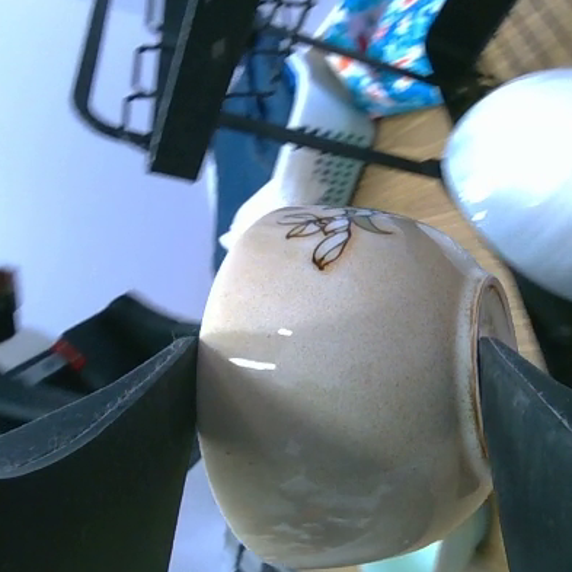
Question: Could you tell me the width of the beige bowl at (348, 316)? A rough figure will do. Don't use digits.
Answer: seven centimetres

Question: How far off is the beige bowl at (348, 316) from whoever took this picture? A rough figure will do. Don't use digits.
Answer: thirteen centimetres

